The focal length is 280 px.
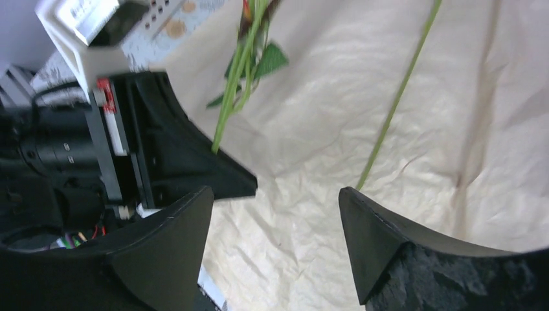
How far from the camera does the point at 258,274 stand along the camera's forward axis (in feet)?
1.130

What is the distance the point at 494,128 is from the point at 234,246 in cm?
30.5

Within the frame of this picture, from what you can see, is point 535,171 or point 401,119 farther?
point 401,119

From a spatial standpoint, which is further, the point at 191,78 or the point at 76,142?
the point at 191,78

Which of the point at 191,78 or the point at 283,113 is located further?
the point at 191,78

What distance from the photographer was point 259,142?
14.34 inches

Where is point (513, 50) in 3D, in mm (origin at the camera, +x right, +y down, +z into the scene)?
(245, -112, 288)

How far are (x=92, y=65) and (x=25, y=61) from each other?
1.576 ft

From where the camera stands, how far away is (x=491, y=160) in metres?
0.250

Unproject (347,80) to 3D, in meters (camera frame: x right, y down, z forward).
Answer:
(0.089, -0.098, 0.352)

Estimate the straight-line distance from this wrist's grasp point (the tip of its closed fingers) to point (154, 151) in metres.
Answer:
0.107

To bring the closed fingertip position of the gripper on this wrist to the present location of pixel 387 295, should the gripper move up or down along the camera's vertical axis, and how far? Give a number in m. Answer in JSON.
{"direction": "down", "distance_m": 0.024}

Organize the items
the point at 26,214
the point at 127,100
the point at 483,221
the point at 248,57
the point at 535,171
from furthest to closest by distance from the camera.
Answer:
the point at 26,214, the point at 483,221, the point at 535,171, the point at 248,57, the point at 127,100

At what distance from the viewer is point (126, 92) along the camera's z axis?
0.179m

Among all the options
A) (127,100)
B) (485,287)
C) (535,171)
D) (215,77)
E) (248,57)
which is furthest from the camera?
(215,77)

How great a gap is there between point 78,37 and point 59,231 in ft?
0.805

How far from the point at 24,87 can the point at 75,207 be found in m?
0.280

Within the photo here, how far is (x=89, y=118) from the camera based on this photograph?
175 millimetres

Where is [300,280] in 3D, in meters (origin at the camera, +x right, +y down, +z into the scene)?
(0.028, 0.147, 0.338)

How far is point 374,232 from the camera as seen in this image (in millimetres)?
98

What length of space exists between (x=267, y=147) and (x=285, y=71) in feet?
0.342

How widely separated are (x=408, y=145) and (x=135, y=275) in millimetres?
318

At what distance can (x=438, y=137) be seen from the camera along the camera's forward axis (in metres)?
0.316

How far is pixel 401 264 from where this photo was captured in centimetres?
7.7

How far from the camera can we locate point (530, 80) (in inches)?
10.60

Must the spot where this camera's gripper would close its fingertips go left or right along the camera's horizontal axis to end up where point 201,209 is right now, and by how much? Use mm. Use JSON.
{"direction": "left", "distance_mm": 34}

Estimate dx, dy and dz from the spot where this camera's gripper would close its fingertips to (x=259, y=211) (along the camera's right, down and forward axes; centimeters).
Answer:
(-2.1, 4.7, 19.8)
